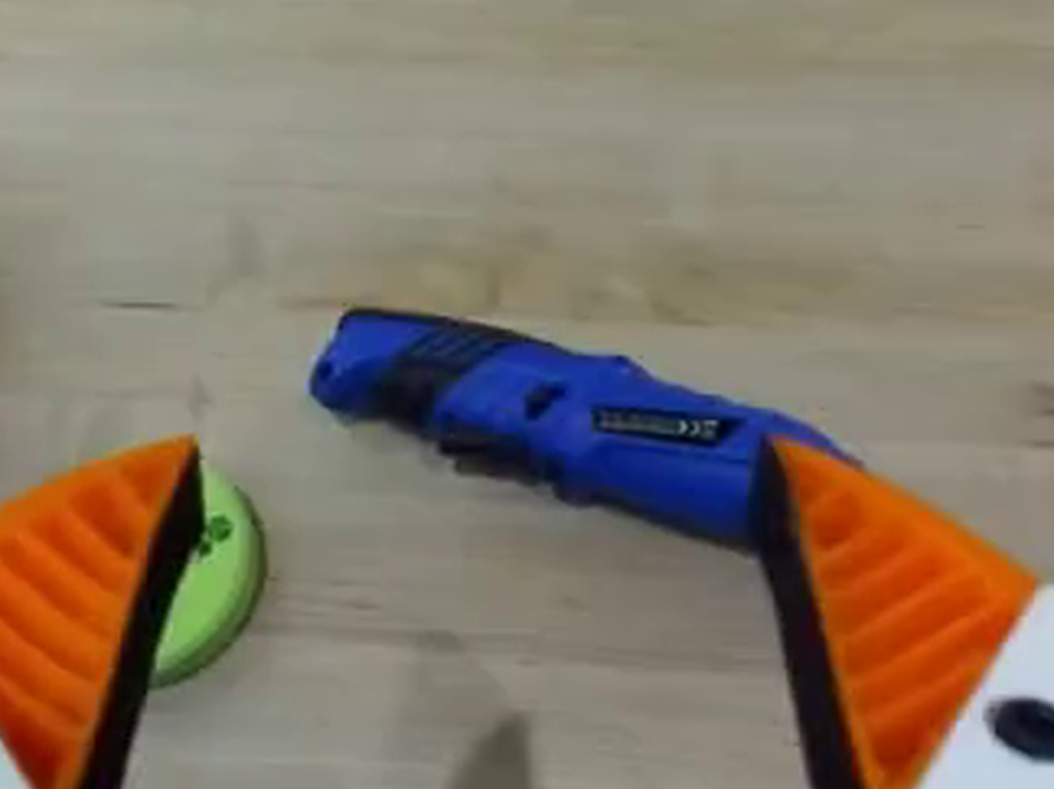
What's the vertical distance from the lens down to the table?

The camera is 454 mm above the table.

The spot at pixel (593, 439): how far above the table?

Relative to the table, the height of the spot at pixel (593, 439) is 56 mm.

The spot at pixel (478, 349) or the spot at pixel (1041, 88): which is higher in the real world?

The one that's higher is the spot at pixel (478, 349).

